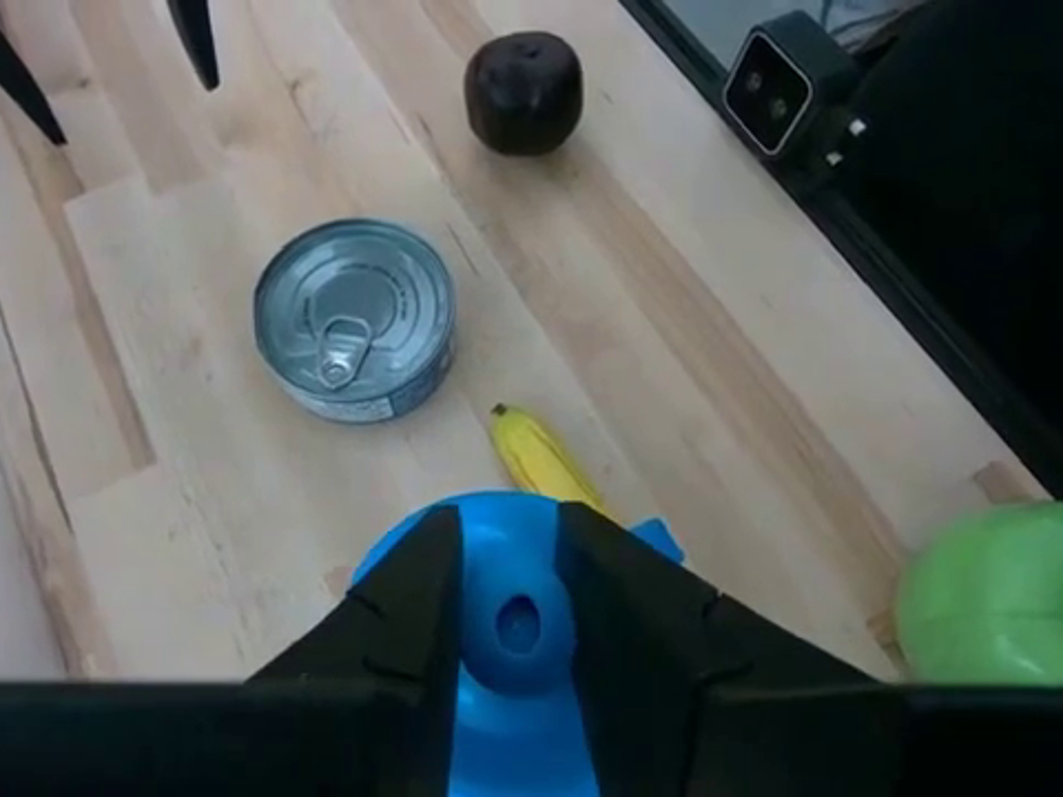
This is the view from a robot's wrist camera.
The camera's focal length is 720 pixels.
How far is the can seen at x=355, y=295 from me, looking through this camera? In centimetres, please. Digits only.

30.3

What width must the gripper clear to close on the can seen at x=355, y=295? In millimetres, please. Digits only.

84

